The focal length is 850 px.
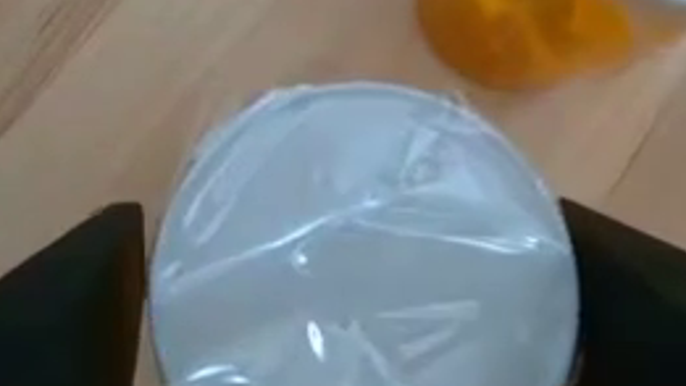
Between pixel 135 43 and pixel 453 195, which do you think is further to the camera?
pixel 135 43

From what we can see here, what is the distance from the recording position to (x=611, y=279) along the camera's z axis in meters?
0.09

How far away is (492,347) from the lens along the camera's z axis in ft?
0.31

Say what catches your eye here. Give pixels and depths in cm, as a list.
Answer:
- white-capped bottle [366,295]: 9.4 cm

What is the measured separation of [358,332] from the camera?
0.09 m

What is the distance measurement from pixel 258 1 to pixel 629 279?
9.0cm

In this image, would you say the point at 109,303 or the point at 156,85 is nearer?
the point at 109,303

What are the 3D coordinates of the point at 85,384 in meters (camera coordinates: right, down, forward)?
(-0.024, 0.018, 0.081)

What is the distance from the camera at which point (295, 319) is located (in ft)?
0.30

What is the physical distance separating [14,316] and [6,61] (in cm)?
8.4

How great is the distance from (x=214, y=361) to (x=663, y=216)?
104 mm

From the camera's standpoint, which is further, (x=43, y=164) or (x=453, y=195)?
(x=43, y=164)

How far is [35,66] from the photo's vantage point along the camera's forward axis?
144 millimetres

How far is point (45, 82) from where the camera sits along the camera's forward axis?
5.66 inches

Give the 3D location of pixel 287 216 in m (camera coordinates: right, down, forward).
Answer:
(-0.006, 0.002, 0.094)

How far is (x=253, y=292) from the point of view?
0.304 ft

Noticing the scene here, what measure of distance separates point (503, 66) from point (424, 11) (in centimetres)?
1.9

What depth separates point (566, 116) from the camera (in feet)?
0.54
